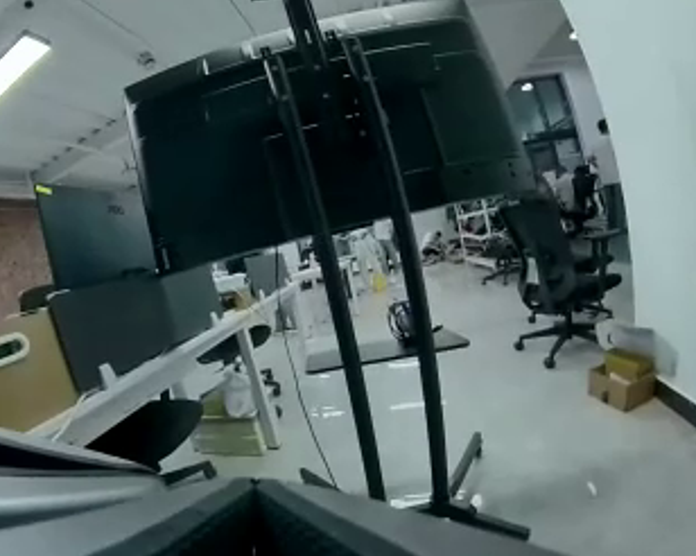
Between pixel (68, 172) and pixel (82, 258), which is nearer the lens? pixel (82, 258)
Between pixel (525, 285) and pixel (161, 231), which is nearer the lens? pixel (161, 231)
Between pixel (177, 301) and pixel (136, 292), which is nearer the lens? pixel (136, 292)
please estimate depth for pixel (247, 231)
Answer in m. 0.932 m
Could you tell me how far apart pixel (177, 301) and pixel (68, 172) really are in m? 3.534 m
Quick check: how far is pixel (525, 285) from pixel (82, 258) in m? 2.291 m
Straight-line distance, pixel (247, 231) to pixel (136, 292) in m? 0.363 m
